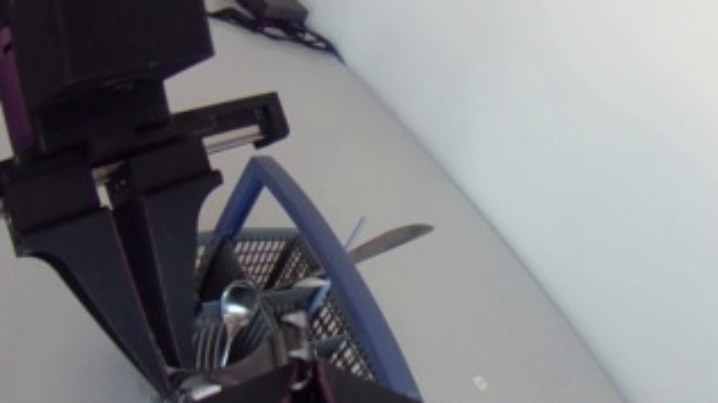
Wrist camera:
Looking through the camera, the spot at pixel (254, 28) is about 107.6 cm away.
The spot at pixel (327, 33) lies at roughly 117.8 cm from the camera.
The spot at pixel (470, 160) sits 91.9 cm from the camera.
Compared with the spot at pixel (689, 155), the spot at pixel (513, 240) is farther from the lens by 22.8 cm.
The segment joining the spot at pixel (254, 28) and the spot at pixel (518, 140) has a length of 61.0 cm.
